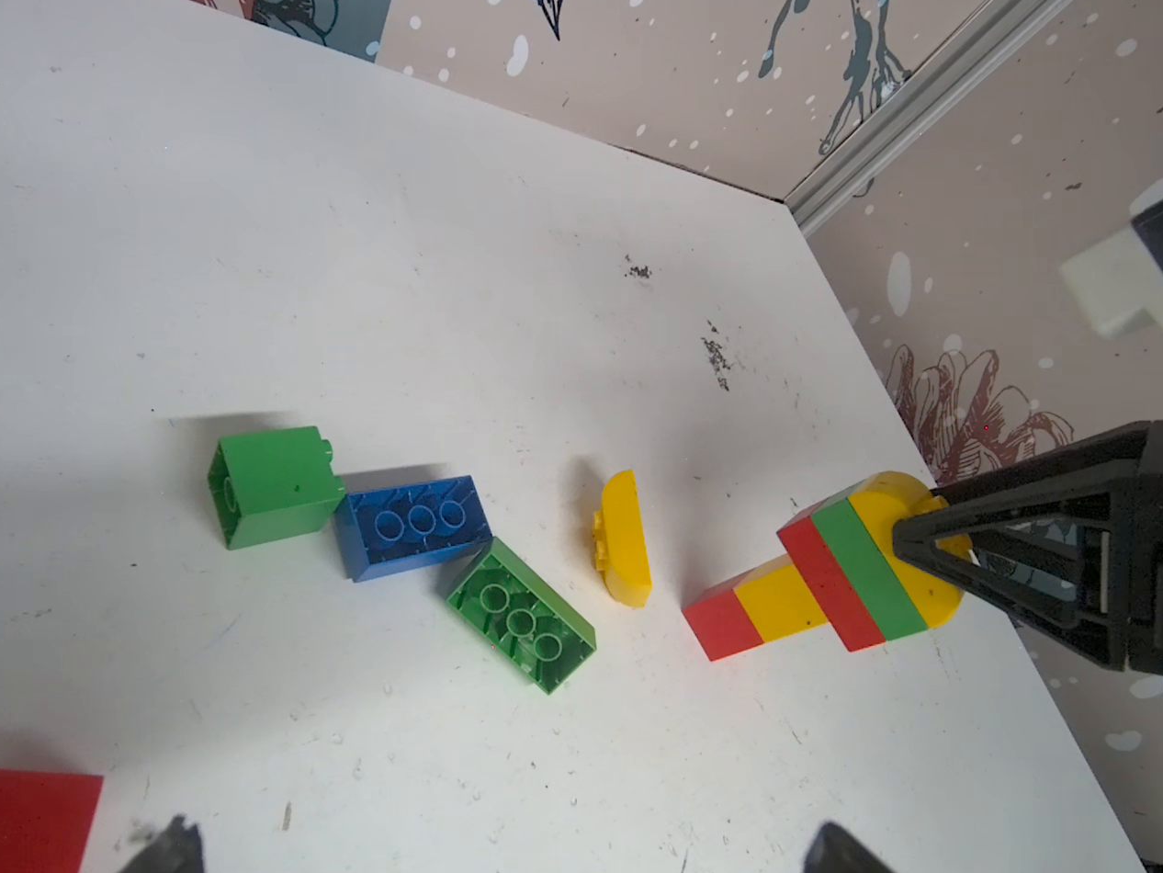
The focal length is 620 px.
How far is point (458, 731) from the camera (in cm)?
26.4
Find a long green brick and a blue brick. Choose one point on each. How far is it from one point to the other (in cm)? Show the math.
Long green brick: at (855, 550), depth ≈ 28.2 cm
Blue brick: at (402, 527), depth ≈ 26.4 cm
Gap across the image ≈ 20.4 cm
Depth gap = 28.2 − 26.4 = 1.8 cm
Straight-line distance = √(gap across the image² + depth gap²) = √(20.4² + 1.8²) = 20.5 cm
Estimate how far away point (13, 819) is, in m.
0.16
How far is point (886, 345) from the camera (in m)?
0.72
